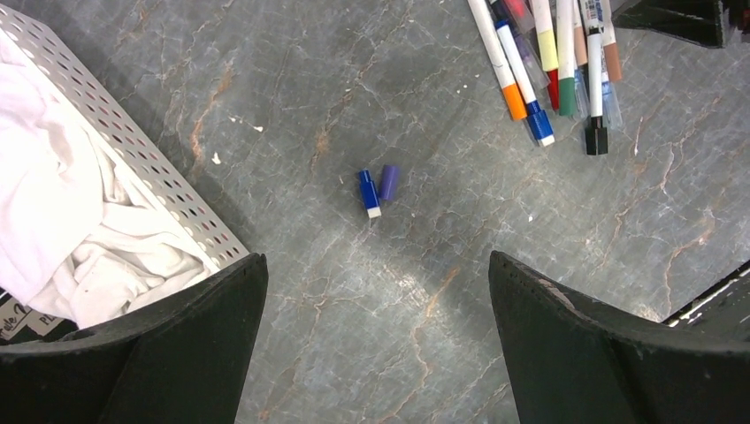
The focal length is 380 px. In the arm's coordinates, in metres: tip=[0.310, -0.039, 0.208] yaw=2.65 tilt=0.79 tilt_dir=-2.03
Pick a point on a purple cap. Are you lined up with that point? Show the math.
Purple cap: pixel (389, 178)
Spot straight below the gripper: (384, 212)
Gap right in the picture ~ 0.004 m
Gap up in the picture ~ 0.031 m
Picture right, in the arm's axes = (cos(yaw), sin(yaw)) = (cos(2.65), sin(2.65)) = (-0.882, 0.472)
Picture up, in the arm's axes = (-sin(yaw), cos(yaw)) = (-0.472, -0.882)
Move = gap right * picture right + gap up * picture up = 0.004 * (-0.882, 0.472) + 0.031 * (-0.472, -0.882) = (-0.018, -0.025) m
Goal = tip + move = (0.310, -0.039) + (-0.018, -0.025) = (0.292, -0.064) m
Distance to move = sqrt((-0.018)**2 + (-0.025)**2) = 0.031 m
Lined up (within 0.02 m)? 0.031 >= 0.02, so no
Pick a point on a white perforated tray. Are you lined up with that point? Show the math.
White perforated tray: pixel (76, 88)
Spot straight below the gripper: (384, 212)
Gap right in the picture ~ -0.230 m
Gap up in the picture ~ 0.099 m
Picture right, in the arm's axes = (cos(yaw), sin(yaw)) = (cos(2.65), sin(2.65)) = (-0.882, 0.472)
Picture up, in the arm's axes = (-sin(yaw), cos(yaw)) = (-0.472, -0.882)
Move = gap right * picture right + gap up * picture up = -0.230 * (-0.882, 0.472) + 0.099 * (-0.472, -0.882) = (0.156, -0.196) m
Goal = tip + move = (0.310, -0.039) + (0.156, -0.196) = (0.466, -0.235) m
Distance to move = sqrt(0.156**2 + (-0.196)**2) = 0.251 m
Lined up (within 0.02 m)? 0.251 >= 0.02, so no
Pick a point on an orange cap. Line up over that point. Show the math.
Orange cap: pixel (516, 108)
Spot straight below the gripper: (384, 212)
Gap right in the picture ~ 0.114 m
Gap up in the picture ~ 0.090 m
Picture right, in the arm's axes = (cos(yaw), sin(yaw)) = (cos(2.65), sin(2.65)) = (-0.882, 0.472)
Picture up, in the arm's axes = (-sin(yaw), cos(yaw)) = (-0.472, -0.882)
Move = gap right * picture right + gap up * picture up = 0.114 * (-0.882, 0.472) + 0.090 * (-0.472, -0.882) = (-0.143, -0.026) m
Goal = tip + move = (0.310, -0.039) + (-0.143, -0.026) = (0.167, -0.065) m
Distance to move = sqrt((-0.143)**2 + (-0.026)**2) = 0.145 m
Lined up before the move (within 0.02 m)? 0.145 >= 0.02, so no
